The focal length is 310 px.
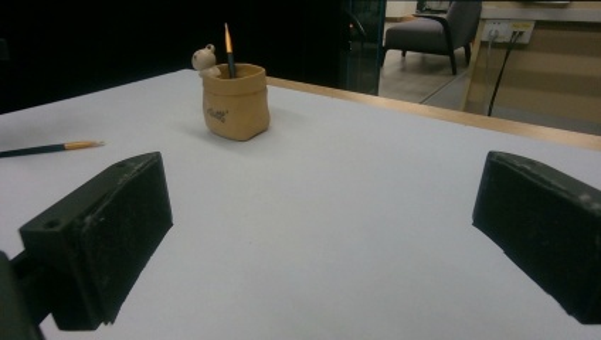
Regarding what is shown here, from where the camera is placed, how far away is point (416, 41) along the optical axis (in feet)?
10.30

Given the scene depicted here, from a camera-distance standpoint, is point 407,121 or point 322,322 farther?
point 407,121

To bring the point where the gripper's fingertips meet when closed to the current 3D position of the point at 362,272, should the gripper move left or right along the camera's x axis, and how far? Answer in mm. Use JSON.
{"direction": "right", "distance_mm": 32}

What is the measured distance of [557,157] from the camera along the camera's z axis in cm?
31.1

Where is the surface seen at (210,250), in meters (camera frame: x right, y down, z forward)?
(-0.066, 0.059, 0.227)

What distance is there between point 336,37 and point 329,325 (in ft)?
5.21

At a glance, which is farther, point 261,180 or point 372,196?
point 261,180

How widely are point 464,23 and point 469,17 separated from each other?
92 mm

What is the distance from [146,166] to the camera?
3.05 inches

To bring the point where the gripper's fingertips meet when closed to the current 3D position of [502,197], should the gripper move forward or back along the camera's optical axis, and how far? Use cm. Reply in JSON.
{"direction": "back", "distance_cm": 3.0}

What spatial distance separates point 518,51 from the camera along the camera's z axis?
4.159ft

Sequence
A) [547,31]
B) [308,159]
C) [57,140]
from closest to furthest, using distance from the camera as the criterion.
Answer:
[308,159] → [57,140] → [547,31]

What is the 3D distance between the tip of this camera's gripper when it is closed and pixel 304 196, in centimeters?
16.7

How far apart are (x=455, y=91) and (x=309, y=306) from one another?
2.96 m

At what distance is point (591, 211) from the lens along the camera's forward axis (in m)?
0.06

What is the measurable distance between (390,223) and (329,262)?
6.3 centimetres

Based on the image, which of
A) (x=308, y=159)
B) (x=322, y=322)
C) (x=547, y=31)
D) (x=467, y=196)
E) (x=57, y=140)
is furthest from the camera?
(x=547, y=31)

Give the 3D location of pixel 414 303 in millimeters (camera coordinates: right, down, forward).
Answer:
(68, 79, 182)

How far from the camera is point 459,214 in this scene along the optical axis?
245 millimetres

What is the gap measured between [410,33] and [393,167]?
10.891ft

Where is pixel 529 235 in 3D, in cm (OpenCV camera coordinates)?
(5.6, 1.6, 7.4)

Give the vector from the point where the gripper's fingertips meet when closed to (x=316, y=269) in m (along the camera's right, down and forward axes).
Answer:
(0.002, 0.061, 0.095)

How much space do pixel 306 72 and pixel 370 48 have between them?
0.69 meters

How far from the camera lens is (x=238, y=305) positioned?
187 millimetres

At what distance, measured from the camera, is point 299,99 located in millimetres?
499

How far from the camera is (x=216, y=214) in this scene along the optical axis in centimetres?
26.2

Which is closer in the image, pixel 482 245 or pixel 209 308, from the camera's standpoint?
pixel 209 308
